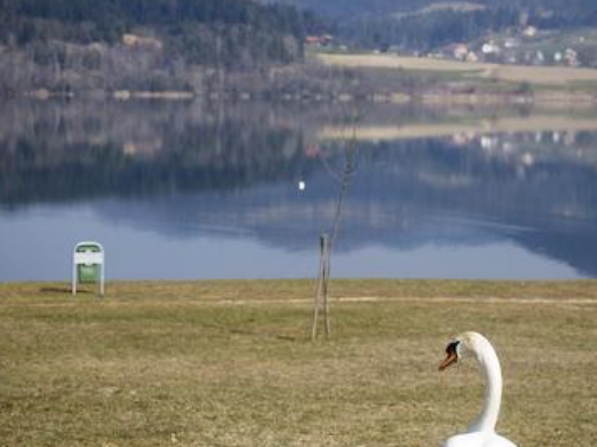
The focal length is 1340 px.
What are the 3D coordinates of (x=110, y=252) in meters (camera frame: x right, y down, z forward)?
(-8.21, 1.28, 59.32)

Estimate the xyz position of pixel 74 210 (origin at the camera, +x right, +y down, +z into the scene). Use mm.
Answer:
(-12587, -715, 76629)

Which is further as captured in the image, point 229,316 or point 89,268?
point 89,268

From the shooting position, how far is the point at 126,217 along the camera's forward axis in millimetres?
73192

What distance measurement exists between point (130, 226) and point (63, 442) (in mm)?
53165

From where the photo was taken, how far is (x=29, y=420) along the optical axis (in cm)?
1761

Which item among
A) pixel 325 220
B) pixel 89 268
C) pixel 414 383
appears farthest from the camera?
pixel 325 220

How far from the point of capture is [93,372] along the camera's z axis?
2130 cm

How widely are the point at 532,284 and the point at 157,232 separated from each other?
3377 centimetres

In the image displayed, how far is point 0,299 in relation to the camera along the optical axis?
3046 centimetres

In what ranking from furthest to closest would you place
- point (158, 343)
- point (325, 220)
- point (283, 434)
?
point (325, 220) > point (158, 343) > point (283, 434)

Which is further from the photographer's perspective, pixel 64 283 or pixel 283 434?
pixel 64 283

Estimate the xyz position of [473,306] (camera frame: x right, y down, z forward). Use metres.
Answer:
(3.91, 1.86, 29.92)

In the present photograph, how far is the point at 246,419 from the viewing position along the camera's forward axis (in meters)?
18.0

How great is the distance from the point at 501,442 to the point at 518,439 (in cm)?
731

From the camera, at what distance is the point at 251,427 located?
57.4ft

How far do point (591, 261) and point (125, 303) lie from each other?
3055 cm

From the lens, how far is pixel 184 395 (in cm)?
1947

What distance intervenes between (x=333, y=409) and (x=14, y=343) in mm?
7527

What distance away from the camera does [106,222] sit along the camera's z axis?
234 ft

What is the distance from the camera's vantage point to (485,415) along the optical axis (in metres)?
10.1

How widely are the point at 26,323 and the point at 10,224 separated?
42.8 metres

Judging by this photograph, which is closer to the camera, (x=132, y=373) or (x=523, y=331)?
(x=132, y=373)
